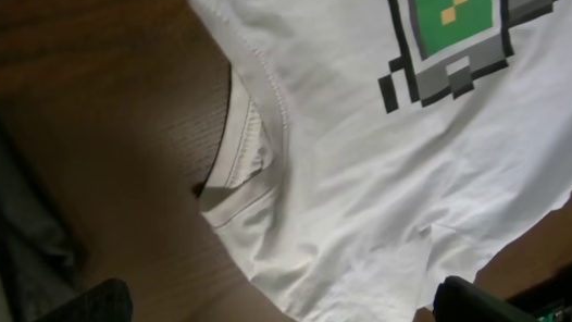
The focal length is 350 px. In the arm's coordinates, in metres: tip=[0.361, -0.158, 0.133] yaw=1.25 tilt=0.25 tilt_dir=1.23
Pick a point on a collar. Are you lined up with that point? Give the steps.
Collar: at (249, 148)
Where the gripper would land: (225, 126)
Error right in the image ≈ 0.014 m
Error up in the image ≈ -0.016 m
Image right, in the arm's axes = (cos(yaw), sin(yaw)) = (cos(1.25), sin(1.25)) = (0.315, 0.949)
Image up, in the arm's axes = (-sin(yaw), cos(yaw)) = (-0.949, 0.315)
Move = error right · image right + error up · image up = 0.014 · (0.315, 0.949) + (-0.016) · (-0.949, 0.315) = (0.020, 0.008) m
Target = tip + move = (0.361, -0.158) + (0.020, 0.008) = (0.381, -0.150) m
Distance to move = √(0.020² + 0.008²) = 0.022 m
Lined up (within 0.02 m)? 0.022 ≥ 0.02, so no
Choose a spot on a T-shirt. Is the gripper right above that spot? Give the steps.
T-shirt: at (370, 193)
Where the gripper would land: (225, 126)
Error right in the image ≈ 0.106 m
Error up in the image ≈ -0.062 m
Image right, in the arm's axes = (cos(yaw), sin(yaw)) = (cos(1.25), sin(1.25)) = (0.315, 0.949)
Image up, in the arm's axes = (-sin(yaw), cos(yaw)) = (-0.949, 0.315)
Move = error right · image right + error up · image up = 0.106 · (0.315, 0.949) + (-0.062) · (-0.949, 0.315) = (0.092, 0.081) m
Target = tip + move = (0.361, -0.158) + (0.092, 0.081) = (0.453, -0.077) m
Distance to move = √(0.092² + 0.081²) = 0.123 m
Lined up (within 0.02 m)? 0.123 ≥ 0.02, so no
